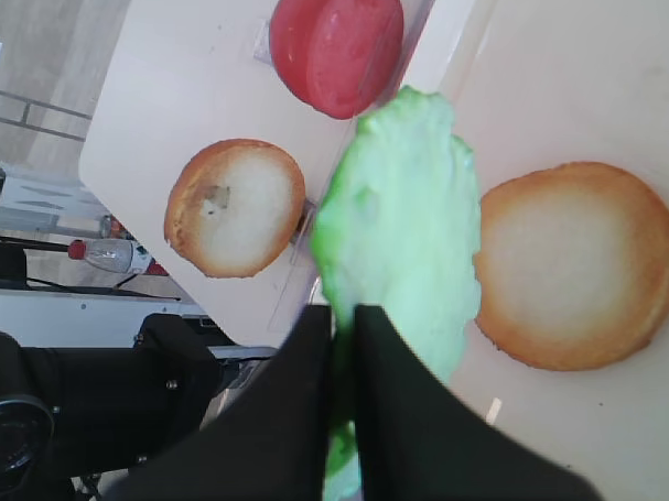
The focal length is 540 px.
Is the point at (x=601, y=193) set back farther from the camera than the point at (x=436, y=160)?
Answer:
Yep.
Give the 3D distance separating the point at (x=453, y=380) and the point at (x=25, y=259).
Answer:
252.2 cm.
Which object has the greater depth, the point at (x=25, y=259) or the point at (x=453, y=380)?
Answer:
The point at (x=25, y=259).
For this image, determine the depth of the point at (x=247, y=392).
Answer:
8.2 cm.
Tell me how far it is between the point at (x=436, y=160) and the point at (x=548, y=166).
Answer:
13.9 cm.
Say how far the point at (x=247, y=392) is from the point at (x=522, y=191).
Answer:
21.4 cm.
